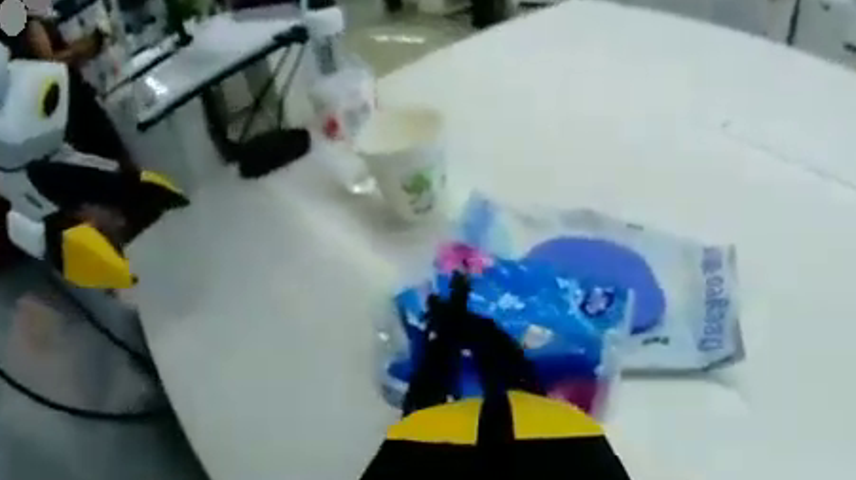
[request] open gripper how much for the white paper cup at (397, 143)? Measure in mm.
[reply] I'd put it at 60 millimeters.
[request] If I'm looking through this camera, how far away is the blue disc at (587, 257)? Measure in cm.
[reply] Somewhere near 27.4 centimeters.
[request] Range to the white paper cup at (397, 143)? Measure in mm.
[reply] Estimated at 300 millimeters.
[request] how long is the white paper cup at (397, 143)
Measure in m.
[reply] I'd put the white paper cup at (397, 143) at 0.090 meters.
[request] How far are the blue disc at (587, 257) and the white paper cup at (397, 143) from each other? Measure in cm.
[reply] ~16.4 centimeters
